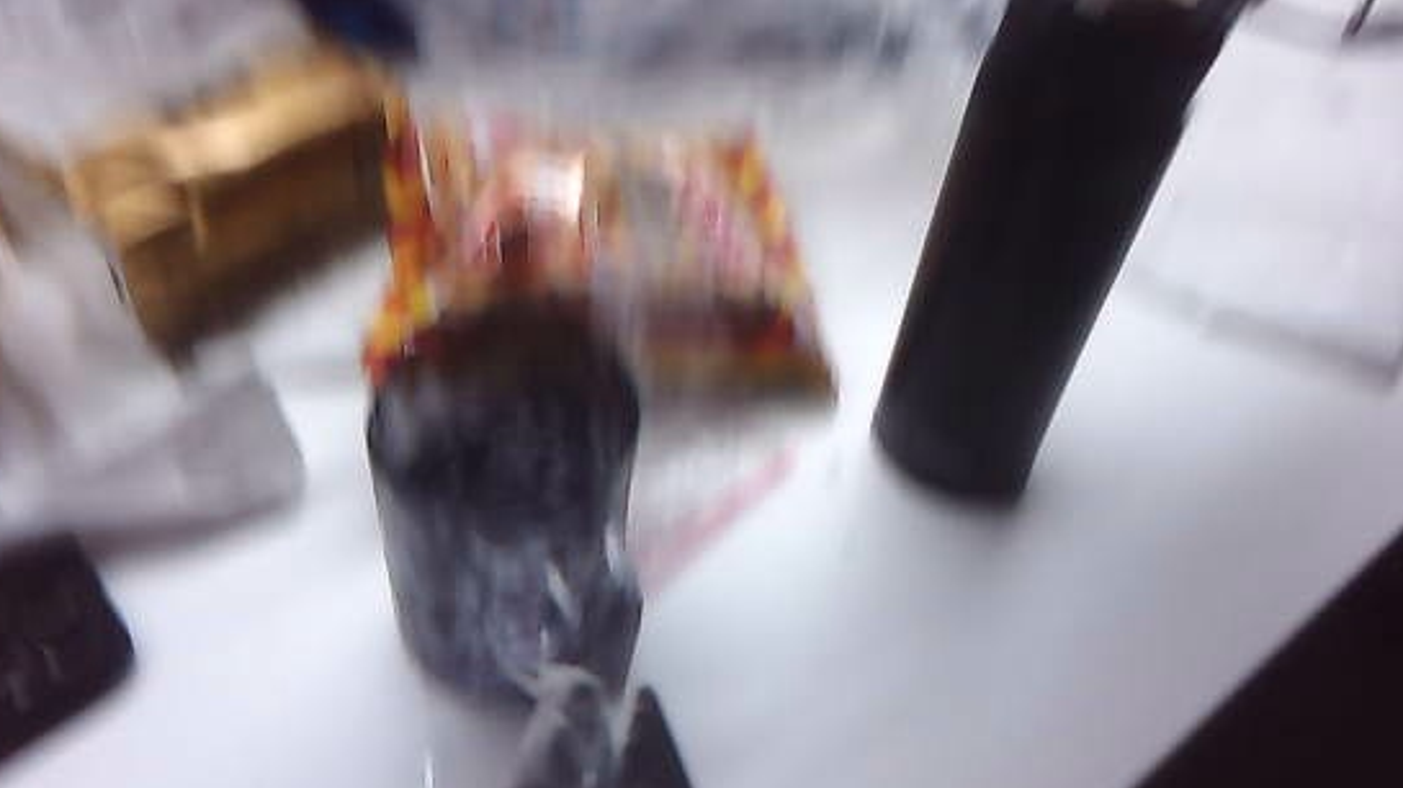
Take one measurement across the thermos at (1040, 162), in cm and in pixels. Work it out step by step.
Actual size ≈ 6.3 cm
Opposite edges: (961, 123), (1145, 215)
Apparent size = √((1145 − 961)² + (215 − 123)²) = 206 px
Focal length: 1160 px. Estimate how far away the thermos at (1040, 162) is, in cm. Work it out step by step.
Distance from the camera = focal length × actual size ÷ apparent size = 1160 × 6.3 ÷ 206 = 35.5 cm
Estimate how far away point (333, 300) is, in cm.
47.9
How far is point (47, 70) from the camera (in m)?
0.463
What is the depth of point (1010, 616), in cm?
41.2
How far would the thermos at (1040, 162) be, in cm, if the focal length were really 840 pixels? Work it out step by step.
Distance from the camera = focal length × actual size ÷ apparent size = 840 × 6.3 ÷ 206 = 25.7 cm
